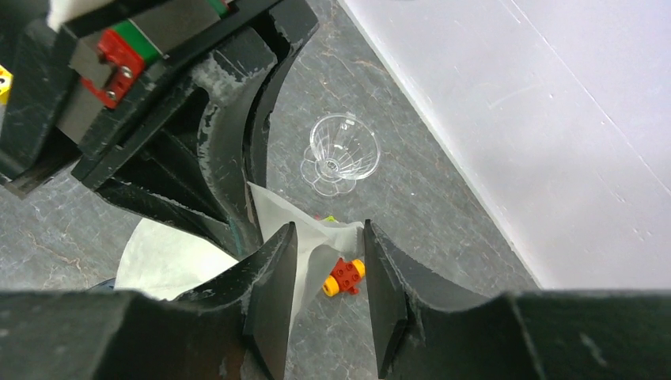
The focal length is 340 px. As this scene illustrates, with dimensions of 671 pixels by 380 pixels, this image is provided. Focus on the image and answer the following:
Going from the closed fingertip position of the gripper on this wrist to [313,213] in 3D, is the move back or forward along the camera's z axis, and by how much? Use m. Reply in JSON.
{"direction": "forward", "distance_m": 0.361}

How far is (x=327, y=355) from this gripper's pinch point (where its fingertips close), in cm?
34.8

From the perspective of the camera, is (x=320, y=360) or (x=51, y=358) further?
(x=320, y=360)

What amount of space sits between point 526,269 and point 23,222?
74.0cm

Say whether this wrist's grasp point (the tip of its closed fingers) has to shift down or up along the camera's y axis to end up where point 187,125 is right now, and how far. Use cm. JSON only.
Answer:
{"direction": "up", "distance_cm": 3.6}

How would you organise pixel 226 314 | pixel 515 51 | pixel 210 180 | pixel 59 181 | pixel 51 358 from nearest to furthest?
pixel 51 358 < pixel 226 314 < pixel 210 180 < pixel 59 181 < pixel 515 51

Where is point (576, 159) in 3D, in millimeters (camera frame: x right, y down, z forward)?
(362, -47, 506)

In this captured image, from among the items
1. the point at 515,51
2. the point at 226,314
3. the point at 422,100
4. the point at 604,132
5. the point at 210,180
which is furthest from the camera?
the point at 422,100

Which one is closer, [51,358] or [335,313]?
[51,358]

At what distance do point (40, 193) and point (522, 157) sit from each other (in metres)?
0.686

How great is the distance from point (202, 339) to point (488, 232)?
2.098 ft

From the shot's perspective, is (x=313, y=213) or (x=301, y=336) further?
(x=313, y=213)

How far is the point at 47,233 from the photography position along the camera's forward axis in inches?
15.26

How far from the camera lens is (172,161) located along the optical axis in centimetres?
12.6

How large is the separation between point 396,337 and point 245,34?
76mm

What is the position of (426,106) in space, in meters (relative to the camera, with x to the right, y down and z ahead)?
(0.182, -0.167, 0.675)

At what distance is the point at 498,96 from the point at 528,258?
0.961 ft

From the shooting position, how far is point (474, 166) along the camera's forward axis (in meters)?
0.645

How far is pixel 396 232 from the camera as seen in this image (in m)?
0.547

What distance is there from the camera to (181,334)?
4.4cm

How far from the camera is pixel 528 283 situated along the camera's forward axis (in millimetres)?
596

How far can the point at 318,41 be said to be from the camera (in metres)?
0.659

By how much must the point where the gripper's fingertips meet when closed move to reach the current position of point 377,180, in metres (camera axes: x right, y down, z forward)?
(0.074, -0.035, 0.426)

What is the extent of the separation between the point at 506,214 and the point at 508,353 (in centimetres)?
66.4

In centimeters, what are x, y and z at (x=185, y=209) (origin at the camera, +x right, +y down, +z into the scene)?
(-6.4, 0.8, 14.6)

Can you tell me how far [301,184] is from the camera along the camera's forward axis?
0.523 metres

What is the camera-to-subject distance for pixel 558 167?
20.87 inches
